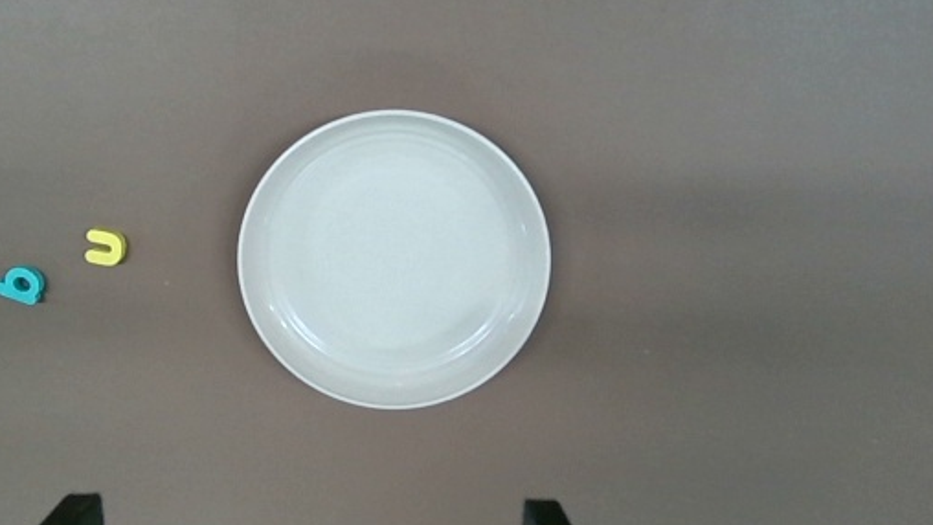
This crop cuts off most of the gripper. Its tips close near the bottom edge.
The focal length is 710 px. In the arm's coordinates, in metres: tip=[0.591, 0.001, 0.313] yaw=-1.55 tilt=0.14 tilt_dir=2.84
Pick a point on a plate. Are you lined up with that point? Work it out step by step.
Plate: pixel (395, 239)
Going straight down, the gripper lands at: (366, 228)
Offset right in the picture: about 0.019 m
Offset up in the picture: about -0.008 m
Picture right, in the arm's axes = (cos(yaw), sin(yaw)) = (cos(-1.55), sin(-1.55)) = (0.021, -1.000)
Picture up, in the arm's axes = (-sin(yaw), cos(yaw)) = (1.000, 0.021)
Move = offset right * picture right + offset up * picture up = 0.019 * (0.021, -1.000) + (-0.008) * (1.000, 0.021) = (-0.008, -0.019) m
Target = tip + move = (0.591, 0.001) + (-0.008, -0.019) = (0.583, -0.018) m
Distance to move = sqrt((-0.008)^2 + (-0.019)^2) = 0.021 m
Lined up (within 0.02 m)? 0.021 >= 0.02, so no
